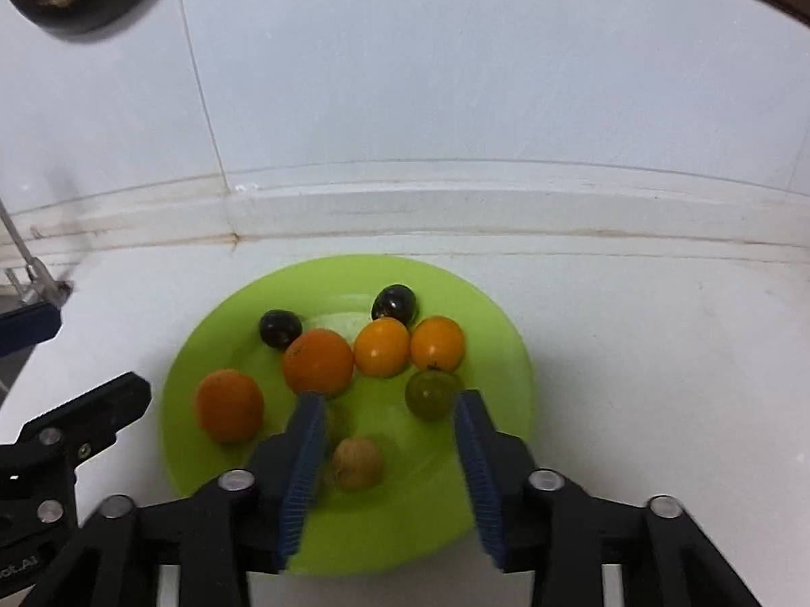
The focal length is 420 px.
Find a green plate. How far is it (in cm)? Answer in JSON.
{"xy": [429, 512], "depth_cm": 17.1}
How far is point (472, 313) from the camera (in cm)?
25.9
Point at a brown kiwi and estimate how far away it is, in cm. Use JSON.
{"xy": [358, 464], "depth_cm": 18.2}
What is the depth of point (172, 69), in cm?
27.5
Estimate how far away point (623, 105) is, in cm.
27.1
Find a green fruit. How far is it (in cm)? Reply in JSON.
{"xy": [433, 394], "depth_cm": 21.0}
